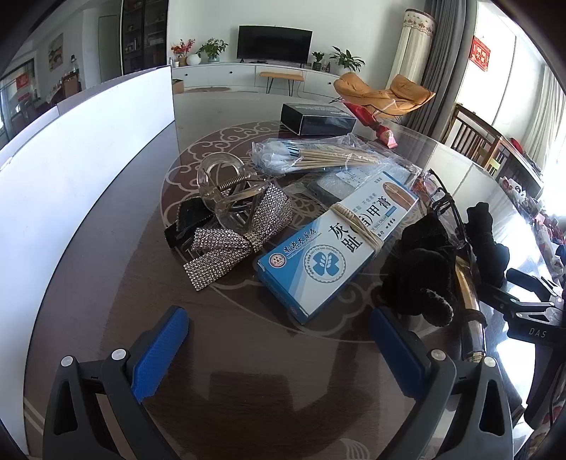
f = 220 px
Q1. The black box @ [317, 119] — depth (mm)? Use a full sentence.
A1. The black box @ [317, 119] sits 250 millimeters from the camera.

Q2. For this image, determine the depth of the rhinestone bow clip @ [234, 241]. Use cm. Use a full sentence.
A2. Along the camera's viewing axis, the rhinestone bow clip @ [234, 241] is 12.7 centimeters out.

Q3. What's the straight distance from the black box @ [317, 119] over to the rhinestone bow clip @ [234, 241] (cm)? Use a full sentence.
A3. The direct distance between the black box @ [317, 119] and the rhinestone bow clip @ [234, 241] works out to 21.8 centimeters.

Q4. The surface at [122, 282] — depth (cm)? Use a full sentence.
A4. The z-distance from the camera to the surface at [122, 282] is 11.5 centimeters.

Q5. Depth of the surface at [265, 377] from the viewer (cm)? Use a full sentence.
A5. Measured from the camera, the surface at [265, 377] is 9.4 centimeters away.

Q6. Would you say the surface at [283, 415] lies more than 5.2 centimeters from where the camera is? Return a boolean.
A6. True

